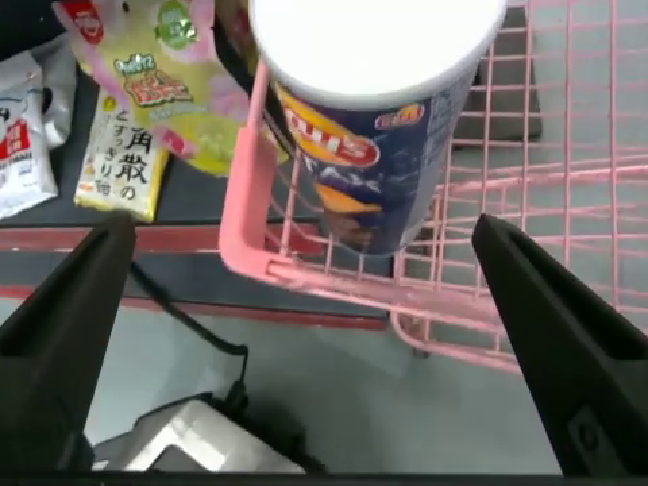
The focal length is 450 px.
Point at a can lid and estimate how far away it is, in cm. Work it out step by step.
Pixel: (361, 54)
Edges: (262, 54), (482, 54)
Size in pixels = 482 - 262 = 220 px
Actual size ~ 6.2 cm
Depth = focal length * actual size / size in pixels = 450 * 6.2 / 220 = 12.7 cm
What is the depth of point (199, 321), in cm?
102.3
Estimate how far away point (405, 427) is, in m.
0.827
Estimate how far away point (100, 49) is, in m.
0.397
